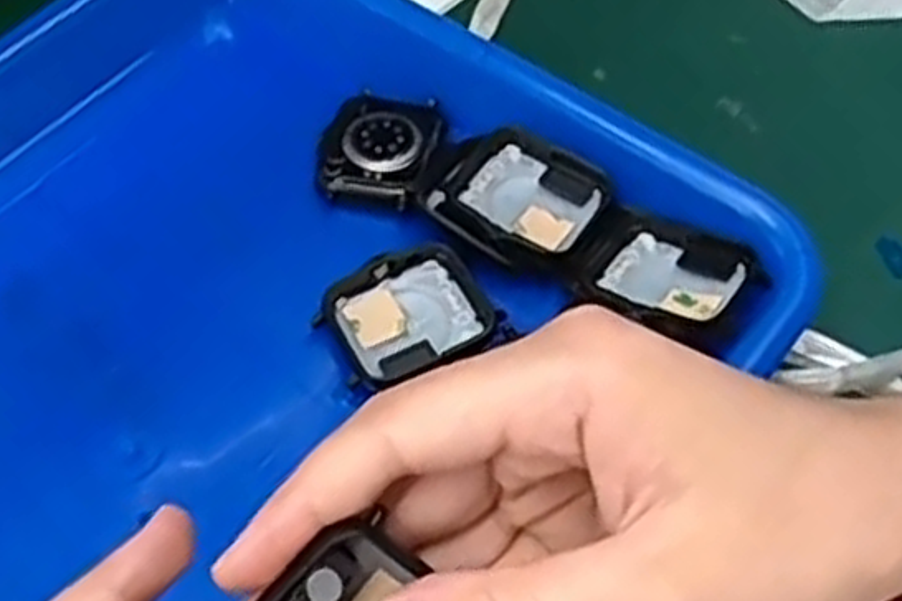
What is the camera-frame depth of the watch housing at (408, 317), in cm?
32.4
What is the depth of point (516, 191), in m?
0.335
